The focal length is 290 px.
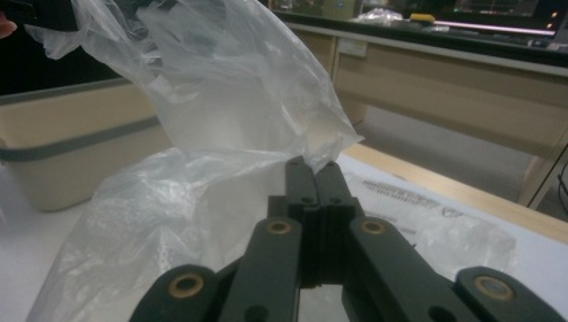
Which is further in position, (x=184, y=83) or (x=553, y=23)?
(x=553, y=23)

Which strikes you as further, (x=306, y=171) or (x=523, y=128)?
(x=523, y=128)

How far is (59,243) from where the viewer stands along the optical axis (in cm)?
30.1

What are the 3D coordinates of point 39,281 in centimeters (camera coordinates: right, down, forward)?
(-22.2, 10.8, 26.4)

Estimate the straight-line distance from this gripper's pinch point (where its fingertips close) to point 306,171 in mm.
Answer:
11

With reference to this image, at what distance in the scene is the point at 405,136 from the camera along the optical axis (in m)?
2.264

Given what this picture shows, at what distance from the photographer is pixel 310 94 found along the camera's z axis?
171 mm

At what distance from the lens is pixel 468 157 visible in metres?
2.043

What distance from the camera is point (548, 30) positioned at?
143.9 cm

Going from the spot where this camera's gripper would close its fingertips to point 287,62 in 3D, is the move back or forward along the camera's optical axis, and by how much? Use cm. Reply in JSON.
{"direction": "forward", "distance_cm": 5.8}

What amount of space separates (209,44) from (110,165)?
0.262 metres

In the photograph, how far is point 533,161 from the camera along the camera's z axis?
1.716 metres

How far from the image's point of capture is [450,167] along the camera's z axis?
1918mm

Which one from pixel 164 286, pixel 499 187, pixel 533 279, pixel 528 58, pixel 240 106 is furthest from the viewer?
pixel 499 187

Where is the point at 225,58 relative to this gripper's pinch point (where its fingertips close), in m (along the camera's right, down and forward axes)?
(-0.044, -0.073, 0.067)

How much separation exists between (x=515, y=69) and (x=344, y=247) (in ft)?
5.328

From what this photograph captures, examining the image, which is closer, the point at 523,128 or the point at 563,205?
the point at 523,128

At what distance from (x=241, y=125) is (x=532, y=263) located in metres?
0.366

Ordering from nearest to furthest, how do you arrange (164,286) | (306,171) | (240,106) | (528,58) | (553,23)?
(164,286), (306,171), (240,106), (528,58), (553,23)

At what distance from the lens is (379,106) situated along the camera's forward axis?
69.93 inches

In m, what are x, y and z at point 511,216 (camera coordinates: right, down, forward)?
(0.334, 0.079, 0.422)

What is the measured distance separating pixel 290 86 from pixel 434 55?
157.7 cm

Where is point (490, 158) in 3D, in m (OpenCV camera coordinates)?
(1.481, -0.025, 2.053)

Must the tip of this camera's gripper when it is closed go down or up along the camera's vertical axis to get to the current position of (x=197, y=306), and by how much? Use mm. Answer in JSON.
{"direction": "down", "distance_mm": 19}

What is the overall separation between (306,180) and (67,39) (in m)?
0.195

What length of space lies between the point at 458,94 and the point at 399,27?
0.461 metres

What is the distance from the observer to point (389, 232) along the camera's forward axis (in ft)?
0.233
